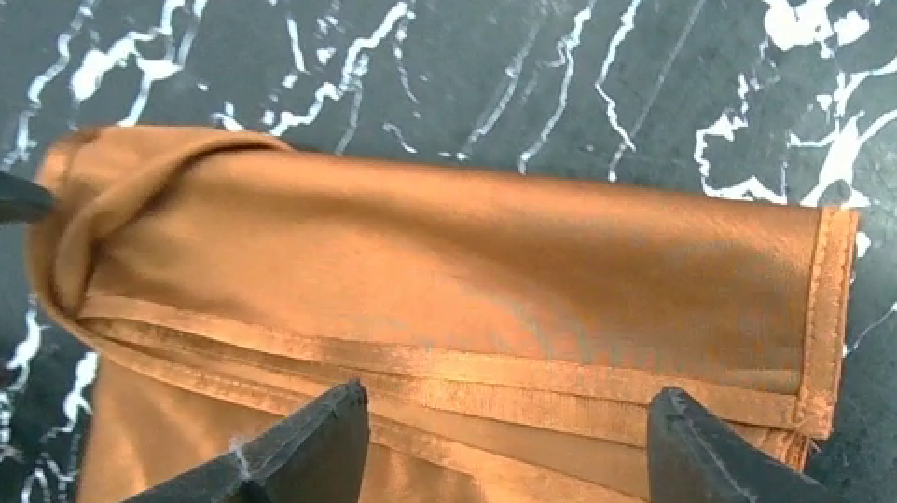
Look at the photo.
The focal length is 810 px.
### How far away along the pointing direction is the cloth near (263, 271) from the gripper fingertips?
0.093 metres.

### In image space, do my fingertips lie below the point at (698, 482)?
No.

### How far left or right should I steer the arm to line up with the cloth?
0.079 metres to the left.

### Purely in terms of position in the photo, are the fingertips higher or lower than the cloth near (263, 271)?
Lower.

